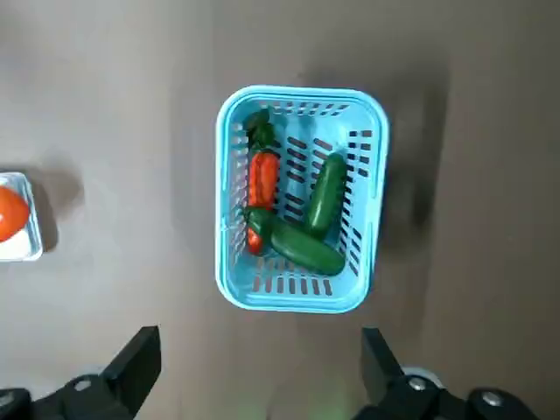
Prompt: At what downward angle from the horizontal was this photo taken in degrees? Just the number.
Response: 78

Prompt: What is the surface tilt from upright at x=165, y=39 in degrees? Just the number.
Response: 90

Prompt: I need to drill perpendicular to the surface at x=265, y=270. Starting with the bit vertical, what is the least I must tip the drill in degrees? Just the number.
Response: 85

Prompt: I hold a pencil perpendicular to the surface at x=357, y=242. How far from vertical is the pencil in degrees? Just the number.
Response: 86

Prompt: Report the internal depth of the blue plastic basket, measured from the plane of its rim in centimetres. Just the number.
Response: 15

